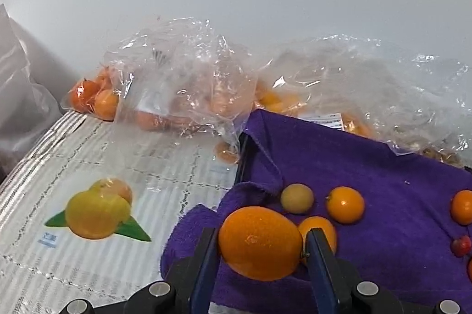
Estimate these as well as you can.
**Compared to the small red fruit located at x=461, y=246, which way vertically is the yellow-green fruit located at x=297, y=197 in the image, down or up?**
up

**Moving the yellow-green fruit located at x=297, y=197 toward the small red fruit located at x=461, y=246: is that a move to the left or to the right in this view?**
right

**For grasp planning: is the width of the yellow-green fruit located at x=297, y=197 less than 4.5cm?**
yep

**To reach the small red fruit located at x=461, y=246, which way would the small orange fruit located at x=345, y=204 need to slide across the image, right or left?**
right

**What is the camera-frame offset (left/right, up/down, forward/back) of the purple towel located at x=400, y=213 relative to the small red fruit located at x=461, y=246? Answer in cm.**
5.7cm to the left, 3.2cm up, 4.5cm forward

